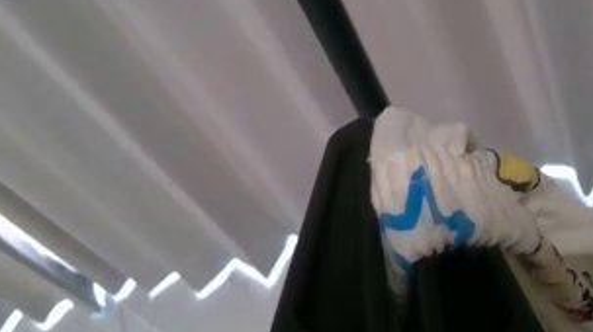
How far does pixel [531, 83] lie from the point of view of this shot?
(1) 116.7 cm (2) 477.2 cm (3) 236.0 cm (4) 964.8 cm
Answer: 1
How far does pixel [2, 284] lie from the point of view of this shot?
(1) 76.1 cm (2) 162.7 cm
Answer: 2
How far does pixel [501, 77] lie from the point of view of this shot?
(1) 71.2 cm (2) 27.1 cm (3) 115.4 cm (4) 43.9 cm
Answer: 3
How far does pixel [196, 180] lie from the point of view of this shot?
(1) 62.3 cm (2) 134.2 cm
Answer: 2
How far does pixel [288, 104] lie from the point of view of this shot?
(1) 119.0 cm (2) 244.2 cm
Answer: 1
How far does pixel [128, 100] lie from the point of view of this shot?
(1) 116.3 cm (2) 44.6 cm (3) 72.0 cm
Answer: 1
